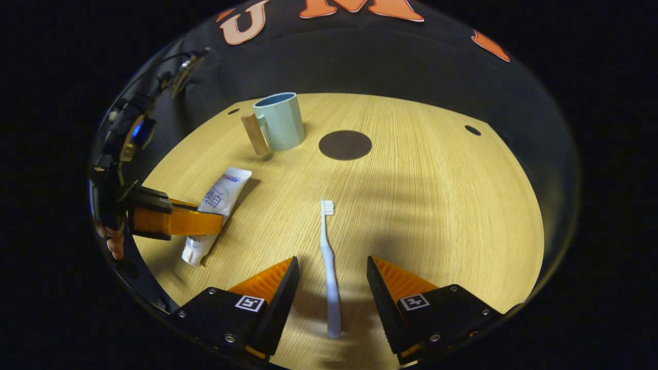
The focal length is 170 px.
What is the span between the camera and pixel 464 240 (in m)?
0.139

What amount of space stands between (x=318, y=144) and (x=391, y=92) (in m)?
0.358

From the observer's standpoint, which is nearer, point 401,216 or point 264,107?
point 401,216

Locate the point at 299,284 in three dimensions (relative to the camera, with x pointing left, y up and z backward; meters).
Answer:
(0.030, -0.104, -0.133)

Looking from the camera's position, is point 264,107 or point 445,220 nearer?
point 445,220

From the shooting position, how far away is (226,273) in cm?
13.7

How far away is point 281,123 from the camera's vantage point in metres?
0.222

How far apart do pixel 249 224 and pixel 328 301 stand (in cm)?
13.2

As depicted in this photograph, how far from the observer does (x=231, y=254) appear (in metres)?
0.153

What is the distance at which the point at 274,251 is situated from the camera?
0.157 metres

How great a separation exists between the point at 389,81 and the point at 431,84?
0.434 feet

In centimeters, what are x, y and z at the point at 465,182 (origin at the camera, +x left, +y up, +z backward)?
(-21.0, 1.3, -19.3)

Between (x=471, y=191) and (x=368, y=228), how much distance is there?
17.6 cm

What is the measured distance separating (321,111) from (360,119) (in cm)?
10.7

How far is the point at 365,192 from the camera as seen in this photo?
19.7cm

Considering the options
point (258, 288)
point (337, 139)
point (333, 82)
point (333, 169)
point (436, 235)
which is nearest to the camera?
point (258, 288)

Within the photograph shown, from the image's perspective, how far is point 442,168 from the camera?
215 millimetres

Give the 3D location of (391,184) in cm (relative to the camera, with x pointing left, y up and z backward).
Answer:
(-7.8, 0.8, -20.2)

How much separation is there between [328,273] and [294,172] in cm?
15.6

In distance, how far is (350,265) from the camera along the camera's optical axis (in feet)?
0.469

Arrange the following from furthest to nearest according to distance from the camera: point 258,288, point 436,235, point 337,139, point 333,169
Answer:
point 337,139
point 333,169
point 436,235
point 258,288

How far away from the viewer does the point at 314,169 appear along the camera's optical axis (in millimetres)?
228

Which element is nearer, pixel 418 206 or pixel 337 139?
pixel 418 206
